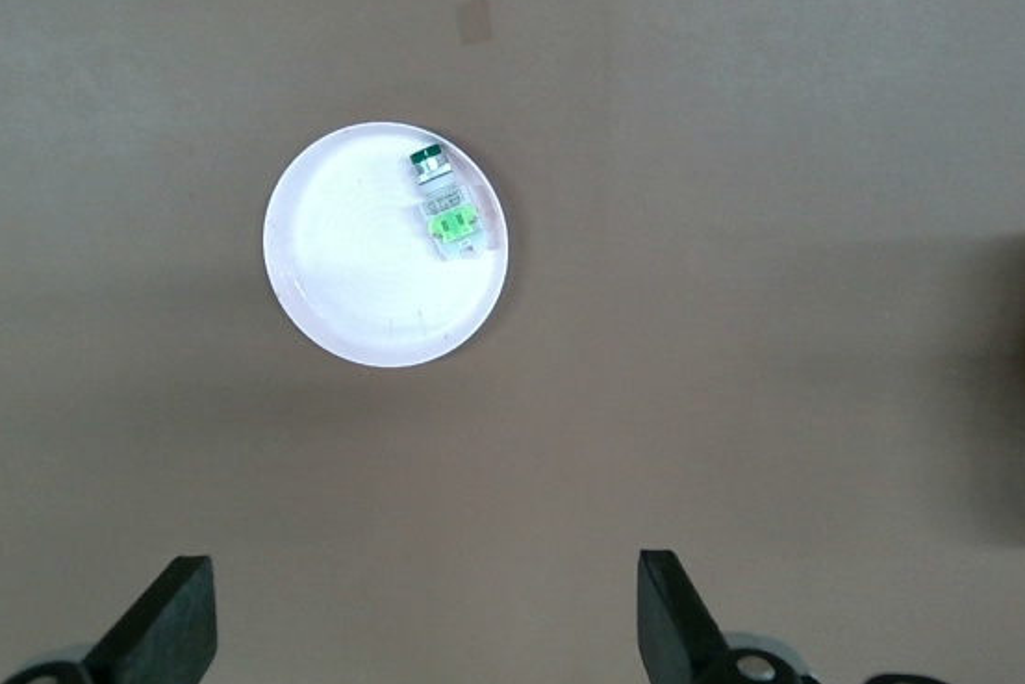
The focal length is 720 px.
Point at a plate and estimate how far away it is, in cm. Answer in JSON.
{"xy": [362, 278], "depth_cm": 55.7}
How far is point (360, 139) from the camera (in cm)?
53.3
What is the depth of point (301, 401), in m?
0.584
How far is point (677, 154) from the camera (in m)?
0.526
